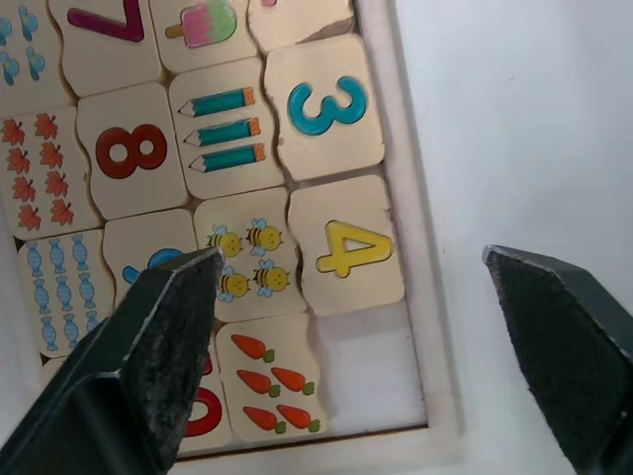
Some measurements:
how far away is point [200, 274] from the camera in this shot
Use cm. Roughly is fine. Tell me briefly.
Point [200, 274] appears at a camera distance of 9 centimetres.

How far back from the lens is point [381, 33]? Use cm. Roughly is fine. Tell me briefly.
Seen from the camera, point [381, 33] lies at a depth of 10 centimetres.

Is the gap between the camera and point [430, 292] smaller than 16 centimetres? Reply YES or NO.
YES.

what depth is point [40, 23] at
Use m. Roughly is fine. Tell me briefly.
Point [40, 23] has a depth from the camera of 0.11 metres.

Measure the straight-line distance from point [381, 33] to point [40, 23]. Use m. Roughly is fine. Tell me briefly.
Measured in 3D, the distance from point [381, 33] to point [40, 23] is 0.10 metres.

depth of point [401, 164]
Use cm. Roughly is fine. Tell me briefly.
In camera coordinates, point [401, 164] has a depth of 11 centimetres.

